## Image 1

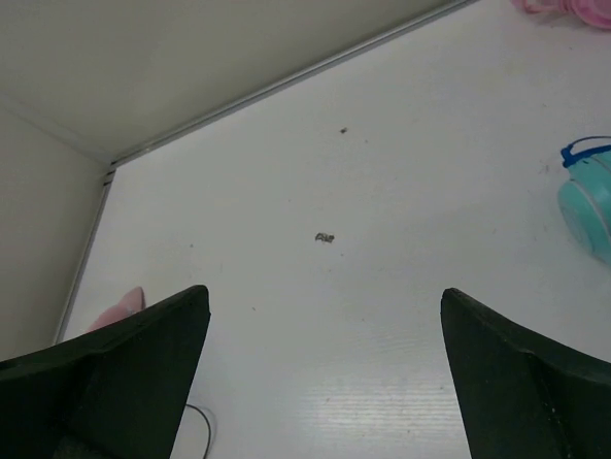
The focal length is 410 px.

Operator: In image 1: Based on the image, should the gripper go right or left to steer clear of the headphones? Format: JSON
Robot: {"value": "left"}
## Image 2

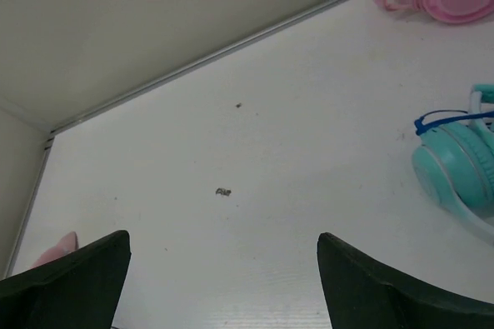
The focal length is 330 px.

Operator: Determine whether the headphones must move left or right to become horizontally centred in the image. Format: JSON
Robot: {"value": "left"}
